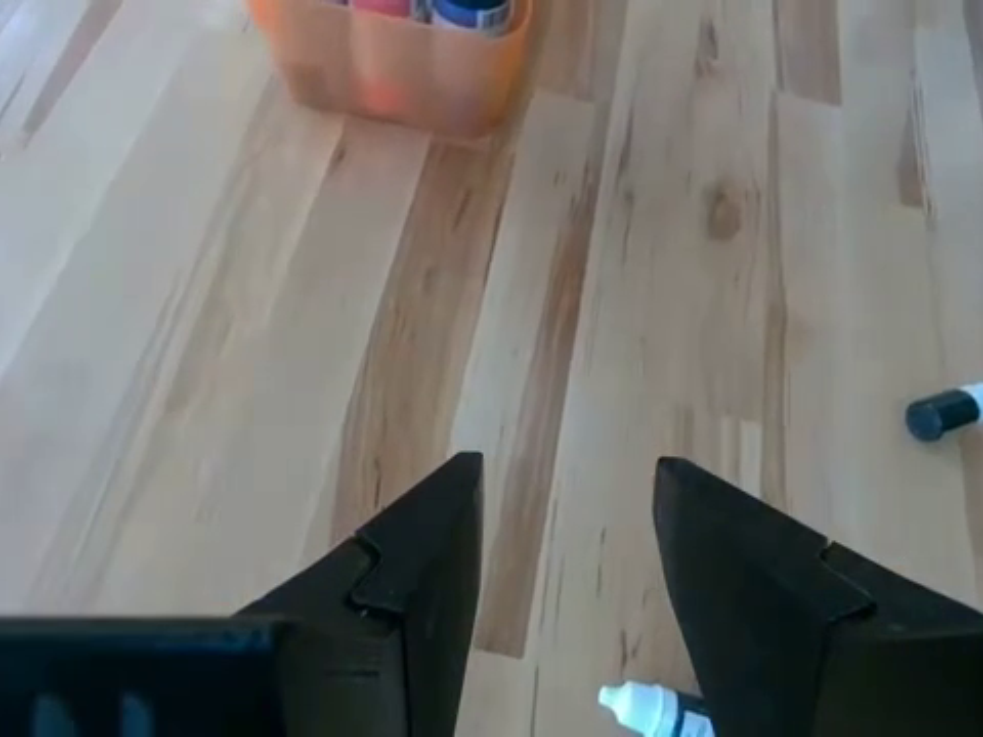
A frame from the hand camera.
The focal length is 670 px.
With the gripper as reference, the orange tray at (400, 70) sits to the left.
The left/right gap between the gripper fingers and the small bottle at (654, 703) measures 4cm to the right.
Aligning the fingers with the orange tray at (400, 70), as seen in the wrist camera, takes a vertical move of 8cm up.
Aiming the end effector at the small bottle at (654, 703) requires, in the camera image, a move down.
Measured along the approach axis, the fingertips are short of the small bottle at (654, 703) by 8cm.
The forward offset of the orange tray at (400, 70) from the gripper's fingertips along the tool axis is 24cm.
